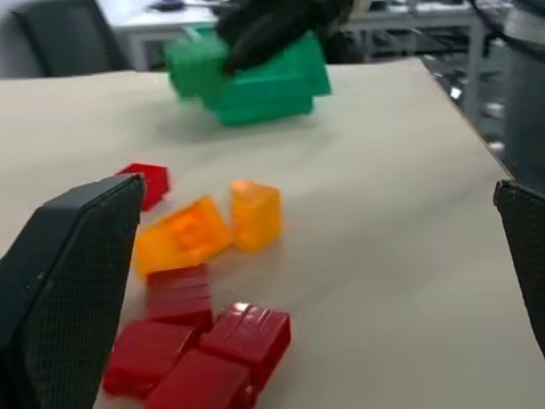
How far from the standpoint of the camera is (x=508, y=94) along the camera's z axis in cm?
86.7

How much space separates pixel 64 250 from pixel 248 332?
16.8 centimetres

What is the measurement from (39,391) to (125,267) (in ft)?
0.105

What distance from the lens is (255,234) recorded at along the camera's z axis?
0.308 m

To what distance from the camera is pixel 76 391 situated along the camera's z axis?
0.240 feet

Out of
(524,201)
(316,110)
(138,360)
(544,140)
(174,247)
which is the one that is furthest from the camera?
(544,140)

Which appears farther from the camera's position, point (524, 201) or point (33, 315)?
point (524, 201)

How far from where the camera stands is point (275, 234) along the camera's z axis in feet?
1.067

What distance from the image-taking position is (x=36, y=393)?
63mm

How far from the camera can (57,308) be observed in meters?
0.066

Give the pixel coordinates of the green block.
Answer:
(251,79)

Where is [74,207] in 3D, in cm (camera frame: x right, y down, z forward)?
(-2.9, 0.0, 7.7)

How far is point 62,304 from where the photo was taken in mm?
68

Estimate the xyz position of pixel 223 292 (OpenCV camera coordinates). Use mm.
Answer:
(-26, 46, 280)

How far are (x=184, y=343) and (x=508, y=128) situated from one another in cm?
81.4

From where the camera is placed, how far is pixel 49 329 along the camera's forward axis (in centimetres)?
6.5

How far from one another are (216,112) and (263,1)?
0.194 m

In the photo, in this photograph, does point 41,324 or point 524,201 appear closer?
point 41,324
